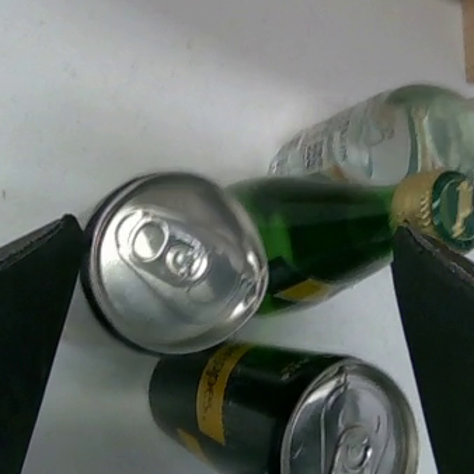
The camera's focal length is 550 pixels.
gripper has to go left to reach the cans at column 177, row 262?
yes
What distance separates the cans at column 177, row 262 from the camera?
~159 millimetres
